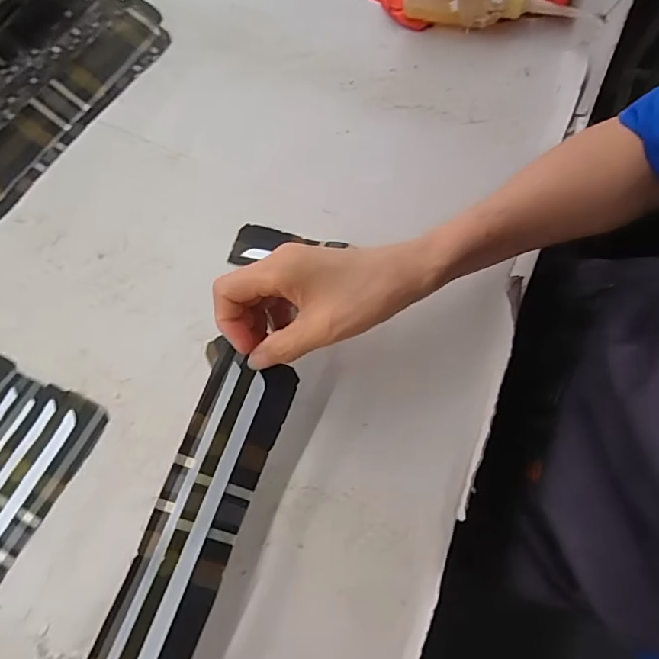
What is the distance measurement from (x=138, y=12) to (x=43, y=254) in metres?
0.279

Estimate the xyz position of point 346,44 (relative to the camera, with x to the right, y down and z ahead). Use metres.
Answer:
(0.019, -0.295, 0.504)

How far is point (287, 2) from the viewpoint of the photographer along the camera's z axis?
1.748 ft

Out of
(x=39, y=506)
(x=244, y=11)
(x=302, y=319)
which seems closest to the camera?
(x=302, y=319)

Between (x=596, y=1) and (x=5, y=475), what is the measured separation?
2.267 feet

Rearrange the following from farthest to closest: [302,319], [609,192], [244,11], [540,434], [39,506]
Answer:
[244,11]
[540,434]
[39,506]
[609,192]
[302,319]

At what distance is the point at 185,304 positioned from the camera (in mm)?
409

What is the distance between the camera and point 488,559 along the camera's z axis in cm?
48.5

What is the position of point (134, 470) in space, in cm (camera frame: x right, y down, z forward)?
(-13.9, 10.0, 36.6)

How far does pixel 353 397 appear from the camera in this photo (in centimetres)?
37.2

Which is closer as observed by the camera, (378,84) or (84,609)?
(84,609)

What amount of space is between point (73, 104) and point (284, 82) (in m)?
0.204

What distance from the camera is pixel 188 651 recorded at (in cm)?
29.5

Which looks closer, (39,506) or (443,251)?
(443,251)

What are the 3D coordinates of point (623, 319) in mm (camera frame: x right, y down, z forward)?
(236, -9, 393)

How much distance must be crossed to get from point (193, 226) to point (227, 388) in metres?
0.185

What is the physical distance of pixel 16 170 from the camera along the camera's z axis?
1.512ft

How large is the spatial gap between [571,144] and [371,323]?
0.638 feet

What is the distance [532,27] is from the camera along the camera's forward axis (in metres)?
0.486

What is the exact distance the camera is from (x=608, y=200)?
32.6 centimetres

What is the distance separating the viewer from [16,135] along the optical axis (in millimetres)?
461

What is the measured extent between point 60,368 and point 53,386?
1.5cm

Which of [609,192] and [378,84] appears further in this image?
[378,84]
